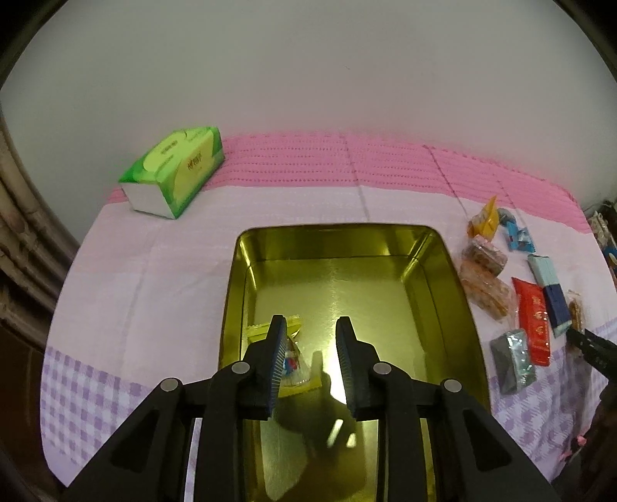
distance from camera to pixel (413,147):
36.3 centimeters
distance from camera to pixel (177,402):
5.7 centimeters
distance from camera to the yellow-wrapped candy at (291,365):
15.7 centimeters
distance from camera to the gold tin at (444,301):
18.0 centimeters
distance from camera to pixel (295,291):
20.5 centimeters
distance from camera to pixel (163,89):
26.8 centimeters
